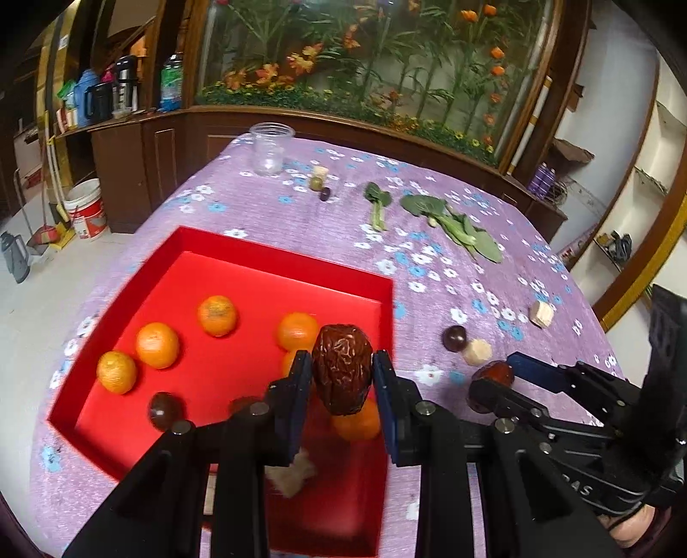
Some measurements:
Give the range difference of the point at [189, 391] relative to the point at [267, 439]. I need it in centimeters.
Answer: 9.3 cm.
What's the as-the-crow-flies distance from the point at [369, 240] to the point at [189, 391]? I need it in centimeters.
Answer: 27.7 cm.
Let me know the depth of the point at [369, 240]. I need it in centimeters.
Answer: 34.7 cm.
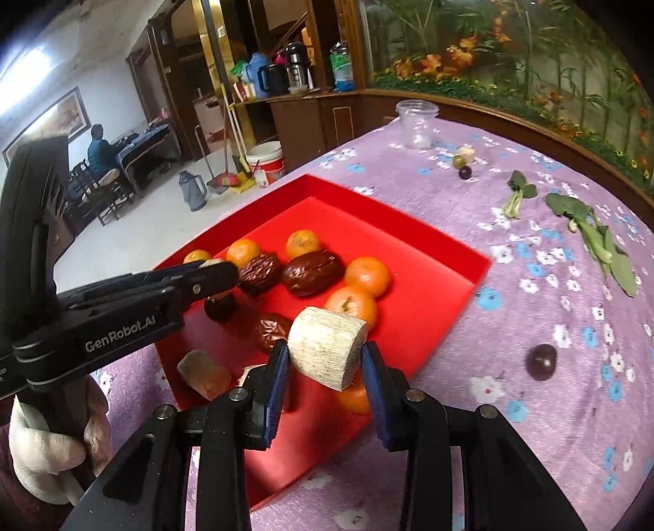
Give the range difference of the point at [352, 150] relative to the point at [517, 371]. I need it in centimeters.
Answer: 25.1 cm.
What's the as-the-crow-flies distance from the point at [424, 298] to the point at [263, 297]? I need it in centimeters.
Answer: 13.6 cm.
Let me know the depth of the point at [479, 136]. I need it in centimeters.
Answer: 42.7 cm.
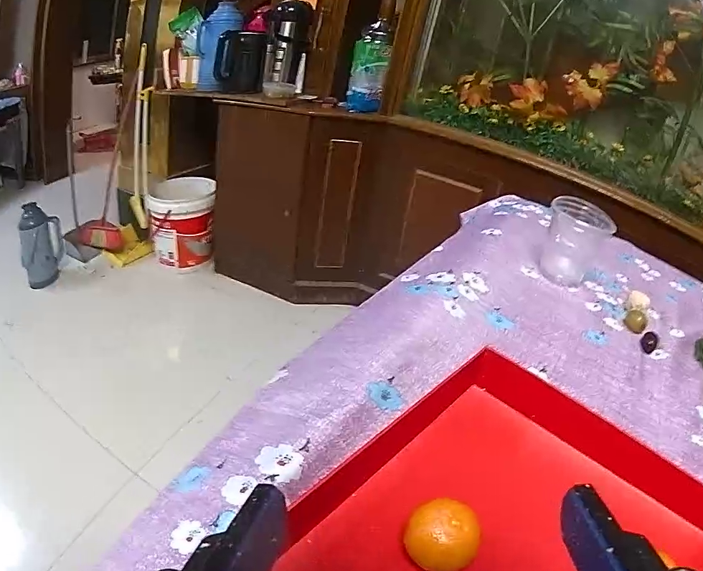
Give the range difference of the point at [549, 87] relative to the point at [436, 527]. I need it in centimeters.
Answer: 98.0 cm.
What's the as-the-crow-flies distance from the point at [326, 313] to the point at [115, 236]? I need it in centimeters.
Answer: 111.9 cm.
Let me know the depth of the point at [577, 133]. I need it in centimeters.
Answer: 118.8 cm.
